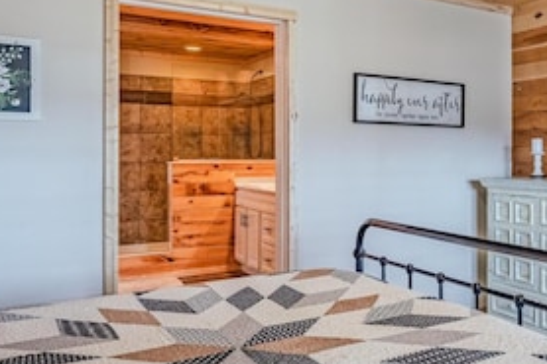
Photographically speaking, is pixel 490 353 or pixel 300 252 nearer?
pixel 490 353

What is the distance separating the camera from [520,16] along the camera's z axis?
427cm

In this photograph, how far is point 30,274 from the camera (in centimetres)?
325

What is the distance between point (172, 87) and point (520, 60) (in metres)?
4.35

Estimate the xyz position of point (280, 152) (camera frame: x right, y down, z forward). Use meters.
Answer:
(0.06, -0.18, 3.77)

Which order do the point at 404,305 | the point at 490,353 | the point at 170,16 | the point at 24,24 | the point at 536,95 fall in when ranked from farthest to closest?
the point at 170,16 > the point at 536,95 > the point at 24,24 > the point at 404,305 > the point at 490,353

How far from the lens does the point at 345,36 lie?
3842 mm

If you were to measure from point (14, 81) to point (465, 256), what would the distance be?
2.93 m

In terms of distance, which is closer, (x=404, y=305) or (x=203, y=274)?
(x=404, y=305)

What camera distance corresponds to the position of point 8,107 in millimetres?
3165

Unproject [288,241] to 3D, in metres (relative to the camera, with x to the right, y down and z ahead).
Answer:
(0.11, 0.34, 3.69)

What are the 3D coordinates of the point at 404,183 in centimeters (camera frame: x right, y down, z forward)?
(89, 1, 402)

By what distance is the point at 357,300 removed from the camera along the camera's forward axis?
209cm

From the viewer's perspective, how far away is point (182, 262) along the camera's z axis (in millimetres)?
6469

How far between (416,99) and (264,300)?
7.61 ft

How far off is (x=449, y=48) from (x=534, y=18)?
2.30 ft

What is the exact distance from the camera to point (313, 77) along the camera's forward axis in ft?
12.3

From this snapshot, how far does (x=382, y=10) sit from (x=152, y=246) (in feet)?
14.2

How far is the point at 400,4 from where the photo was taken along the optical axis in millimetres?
3986

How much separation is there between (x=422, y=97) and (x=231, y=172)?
295cm

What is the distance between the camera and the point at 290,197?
3.69m

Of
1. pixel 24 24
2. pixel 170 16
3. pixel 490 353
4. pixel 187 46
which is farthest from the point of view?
pixel 187 46

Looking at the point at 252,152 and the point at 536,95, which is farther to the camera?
the point at 252,152
